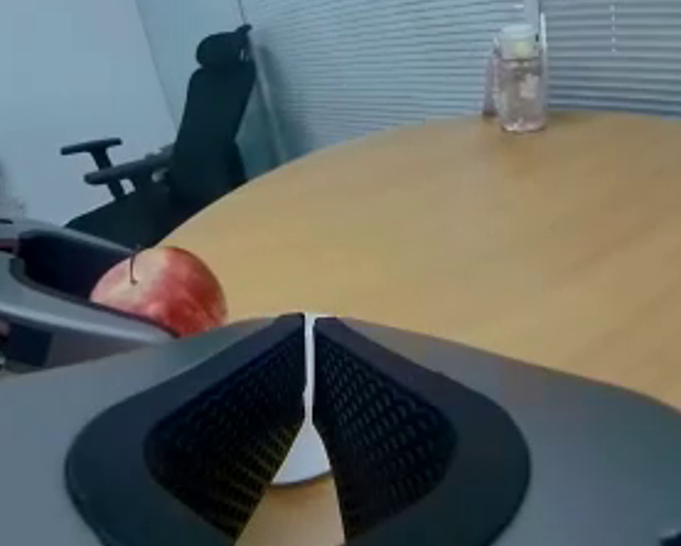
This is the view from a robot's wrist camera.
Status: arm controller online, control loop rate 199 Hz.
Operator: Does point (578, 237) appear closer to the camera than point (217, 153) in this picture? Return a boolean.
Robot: true
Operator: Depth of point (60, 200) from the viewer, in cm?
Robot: 185.9 cm
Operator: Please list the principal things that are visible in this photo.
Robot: The photo shows an apple, robotic grippers, a table, a clear bottle with a pale lid, an office chair and window blinds.
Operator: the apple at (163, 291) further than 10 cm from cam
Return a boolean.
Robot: true
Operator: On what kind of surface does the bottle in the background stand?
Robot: A light wooden table
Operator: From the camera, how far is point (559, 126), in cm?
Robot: 56.8 cm
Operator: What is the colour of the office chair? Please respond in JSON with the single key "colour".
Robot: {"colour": "black"}
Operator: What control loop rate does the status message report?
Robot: The status message reports a control loop rate of 199 Hz.
